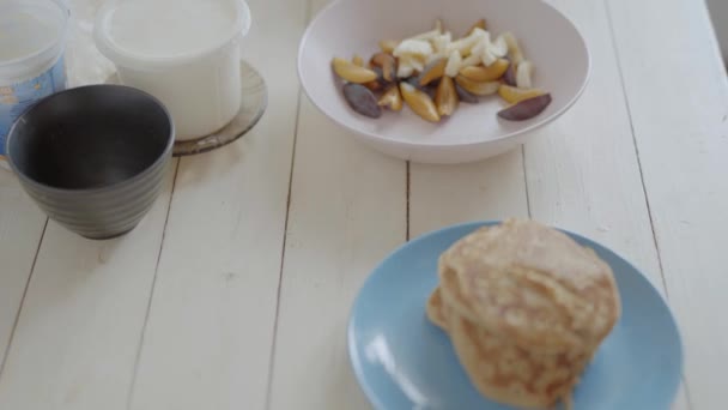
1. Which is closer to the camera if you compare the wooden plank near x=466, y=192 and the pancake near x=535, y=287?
The closer one is the pancake.
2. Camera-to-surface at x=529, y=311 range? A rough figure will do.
The camera is 75 cm from the surface at x=529, y=311.
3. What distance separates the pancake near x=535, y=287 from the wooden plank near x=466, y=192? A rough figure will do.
I get 19 cm.
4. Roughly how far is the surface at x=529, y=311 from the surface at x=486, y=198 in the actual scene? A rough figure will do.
Estimated: 19 cm.
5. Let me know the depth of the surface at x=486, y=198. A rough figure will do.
Around 94 cm.
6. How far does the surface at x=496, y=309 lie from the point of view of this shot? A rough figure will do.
Somewhere near 76 cm.
